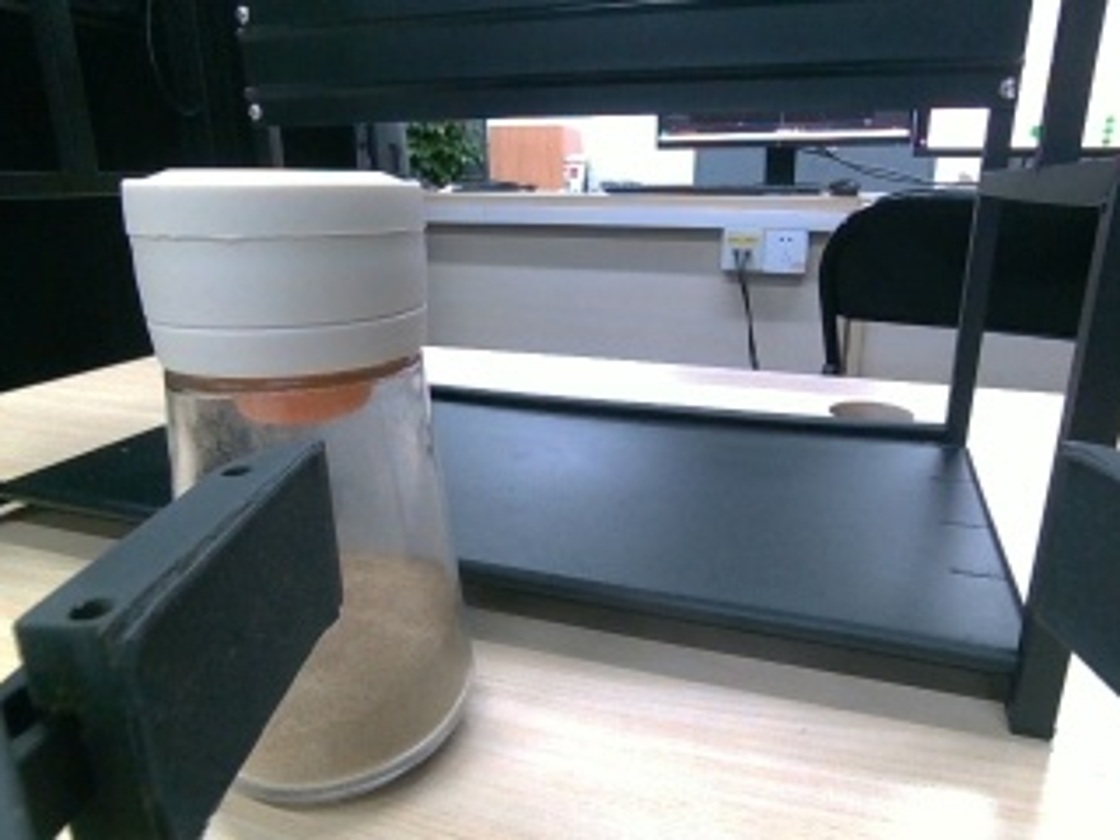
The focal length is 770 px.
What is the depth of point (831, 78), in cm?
33.2
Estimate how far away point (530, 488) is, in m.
0.382
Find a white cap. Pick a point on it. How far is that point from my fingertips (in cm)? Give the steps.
Where the fingertips would meet: pixel (675, 464), depth ≈ 11.2 cm
White cap: pixel (278, 253), depth ≈ 16.1 cm
Ahead = object depth - fingertip depth = 16.1 - 11.2 = 4.9 cm
Right of the fingertips ≈ -8.0 cm
Down from the fingertips ≈ -4.2 cm
Distance = √(ahead² + right² + down²) = √(4.9² + (-8.0)² + (-4.2)²) = 10.3 cm
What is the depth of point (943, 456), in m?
0.428
